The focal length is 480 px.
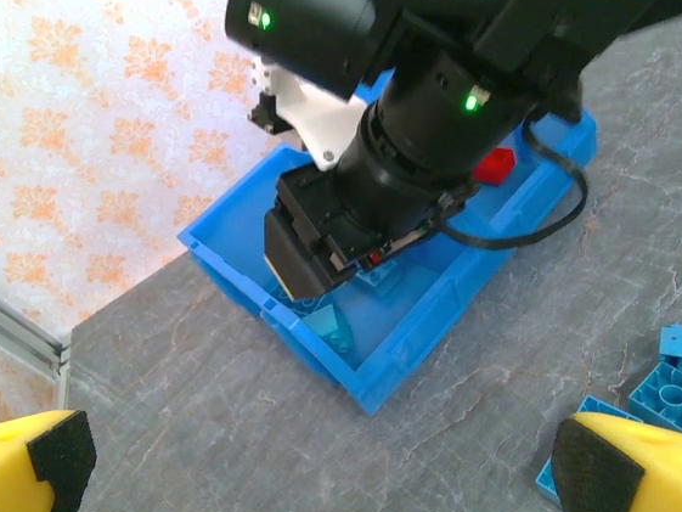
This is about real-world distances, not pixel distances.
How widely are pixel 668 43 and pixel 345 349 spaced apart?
18.95 inches

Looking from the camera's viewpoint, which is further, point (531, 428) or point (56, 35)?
point (56, 35)

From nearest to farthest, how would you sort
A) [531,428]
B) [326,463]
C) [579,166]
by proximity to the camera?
[531,428]
[326,463]
[579,166]

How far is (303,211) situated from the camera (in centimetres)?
25.2

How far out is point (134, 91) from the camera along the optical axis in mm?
545

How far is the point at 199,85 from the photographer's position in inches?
22.42

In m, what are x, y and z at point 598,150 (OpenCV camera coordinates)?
(0.246, -0.101, 0.467)

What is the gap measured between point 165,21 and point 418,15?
0.447 m

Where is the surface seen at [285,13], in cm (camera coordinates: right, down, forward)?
(-2.1, -9.0, 17.7)

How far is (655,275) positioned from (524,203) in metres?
0.105

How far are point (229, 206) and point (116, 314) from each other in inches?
10.77

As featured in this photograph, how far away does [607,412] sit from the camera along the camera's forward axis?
29.3cm

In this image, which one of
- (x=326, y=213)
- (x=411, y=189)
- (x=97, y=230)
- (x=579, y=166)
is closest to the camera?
(x=411, y=189)

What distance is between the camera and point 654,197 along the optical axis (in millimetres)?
405

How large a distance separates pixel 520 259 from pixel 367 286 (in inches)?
5.33

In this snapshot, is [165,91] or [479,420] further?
[165,91]

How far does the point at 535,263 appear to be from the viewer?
410 mm

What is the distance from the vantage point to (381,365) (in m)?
0.337

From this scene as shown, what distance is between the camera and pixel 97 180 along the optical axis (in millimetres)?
579

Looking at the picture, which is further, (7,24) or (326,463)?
(7,24)

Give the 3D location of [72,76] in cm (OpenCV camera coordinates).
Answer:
(-29.8, -20.0, 51.3)

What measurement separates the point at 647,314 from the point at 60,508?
0.372m

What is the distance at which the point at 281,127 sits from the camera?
0.291 meters
